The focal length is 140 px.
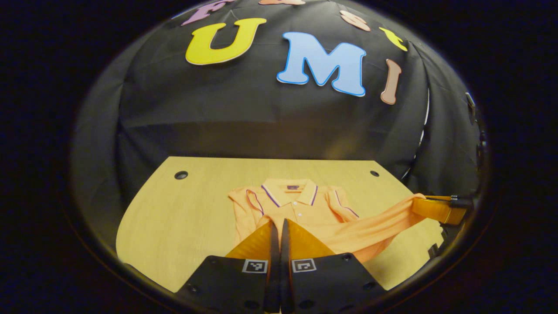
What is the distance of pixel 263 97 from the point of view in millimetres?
472

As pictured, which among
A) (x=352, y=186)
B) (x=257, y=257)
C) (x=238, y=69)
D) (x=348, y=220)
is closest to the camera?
(x=257, y=257)

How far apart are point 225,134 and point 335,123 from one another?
1.551 ft

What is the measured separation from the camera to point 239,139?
556 mm

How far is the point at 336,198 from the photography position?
1.265 ft

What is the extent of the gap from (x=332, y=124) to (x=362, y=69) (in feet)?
1.171

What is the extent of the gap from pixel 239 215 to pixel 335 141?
1.776 ft

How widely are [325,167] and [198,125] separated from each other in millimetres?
590

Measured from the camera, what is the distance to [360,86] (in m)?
0.461

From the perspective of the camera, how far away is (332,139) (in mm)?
611

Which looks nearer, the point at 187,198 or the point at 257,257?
the point at 257,257

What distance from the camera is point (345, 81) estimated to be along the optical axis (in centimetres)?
44.8

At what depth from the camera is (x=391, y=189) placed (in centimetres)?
46.9

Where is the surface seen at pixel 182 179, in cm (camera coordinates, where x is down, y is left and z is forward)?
(7.9, 34.9, 41.0)

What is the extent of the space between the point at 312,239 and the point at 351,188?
451mm

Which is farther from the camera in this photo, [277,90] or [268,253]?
[277,90]

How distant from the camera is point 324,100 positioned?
499mm

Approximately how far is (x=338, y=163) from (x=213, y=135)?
592mm

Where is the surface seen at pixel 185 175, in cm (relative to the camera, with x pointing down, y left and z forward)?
(6.5, 34.8, 43.3)

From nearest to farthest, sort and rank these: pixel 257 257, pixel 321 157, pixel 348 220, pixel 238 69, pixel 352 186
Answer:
1. pixel 257 257
2. pixel 348 220
3. pixel 238 69
4. pixel 352 186
5. pixel 321 157

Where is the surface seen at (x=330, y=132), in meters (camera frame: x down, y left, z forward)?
(-0.142, -0.229, 0.587)

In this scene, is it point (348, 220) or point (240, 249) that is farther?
point (348, 220)

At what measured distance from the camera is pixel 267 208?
1.178ft
